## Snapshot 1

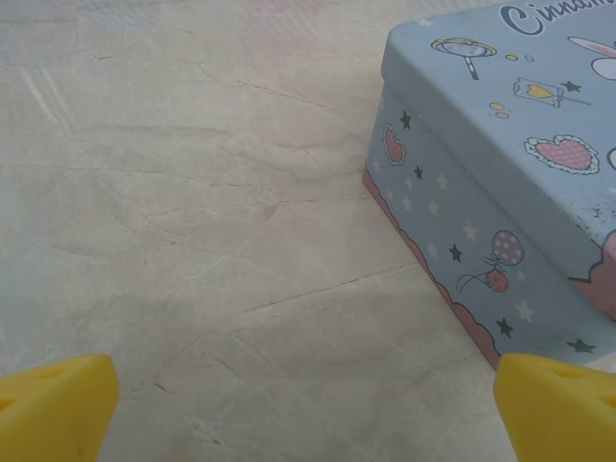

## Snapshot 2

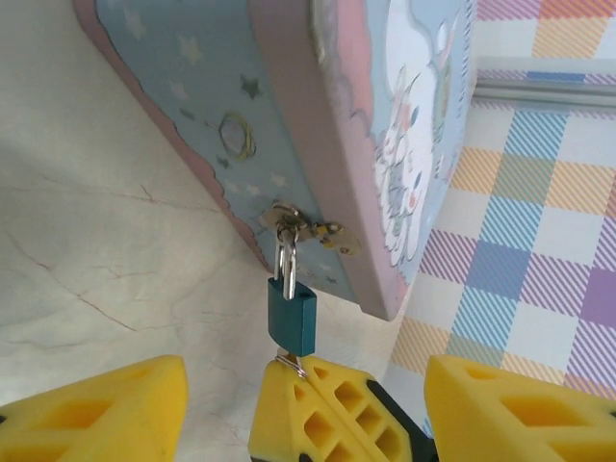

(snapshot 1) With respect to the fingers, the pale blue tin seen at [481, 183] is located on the right.
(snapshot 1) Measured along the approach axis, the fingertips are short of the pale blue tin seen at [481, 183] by 43 millimeters.
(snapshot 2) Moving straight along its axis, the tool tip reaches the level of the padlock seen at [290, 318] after 46 millimeters.
